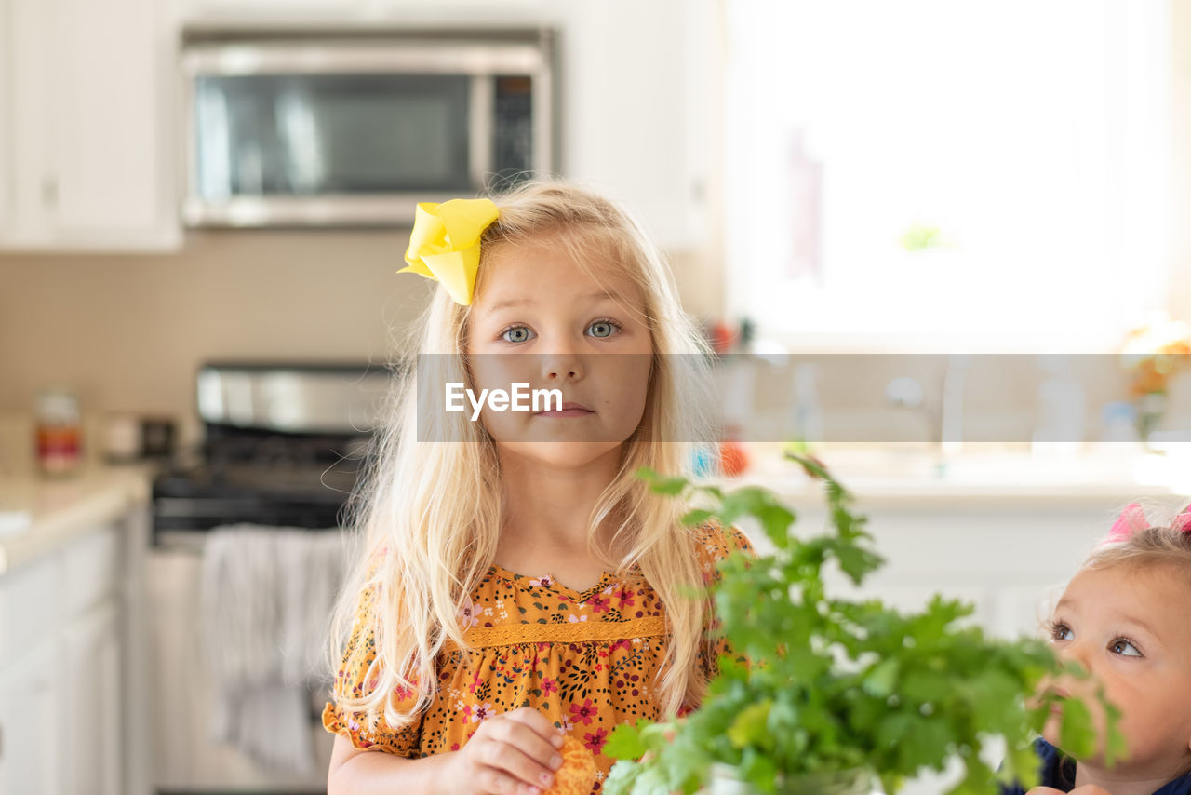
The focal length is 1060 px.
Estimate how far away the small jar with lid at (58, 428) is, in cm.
254.3
